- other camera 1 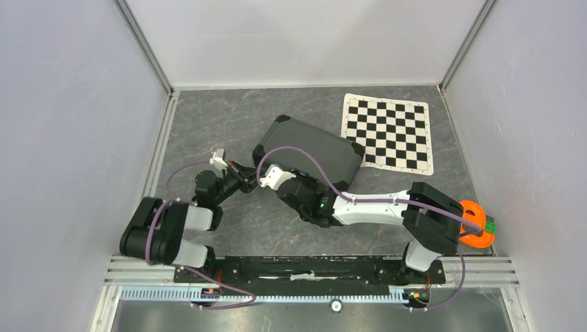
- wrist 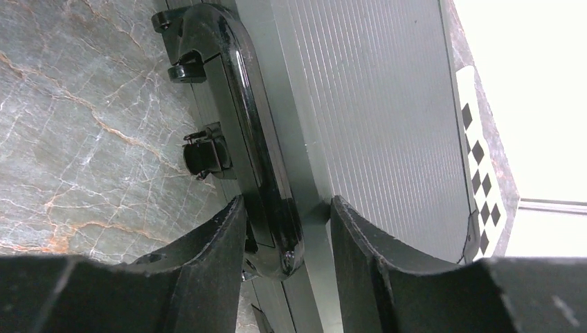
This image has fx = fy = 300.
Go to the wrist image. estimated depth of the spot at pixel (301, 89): 5.5 inches
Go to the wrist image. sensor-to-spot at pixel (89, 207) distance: 6.9 inches
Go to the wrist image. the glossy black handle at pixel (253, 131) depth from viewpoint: 4.9 inches
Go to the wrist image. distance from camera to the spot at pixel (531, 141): 23.3 inches
